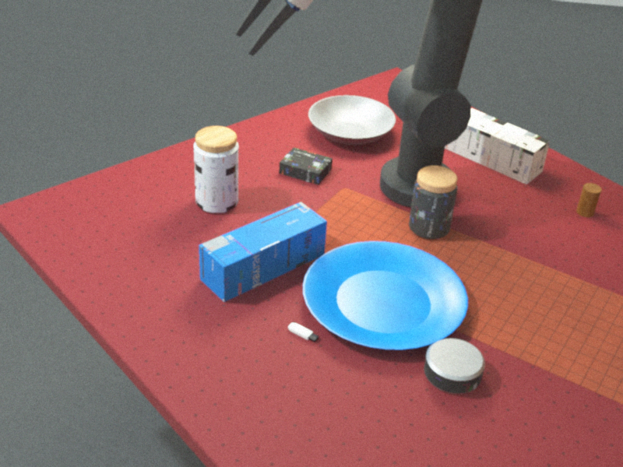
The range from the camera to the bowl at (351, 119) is 1.8 m.
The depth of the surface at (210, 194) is 1.5 m.
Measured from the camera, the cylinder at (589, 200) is 1.6 m away.
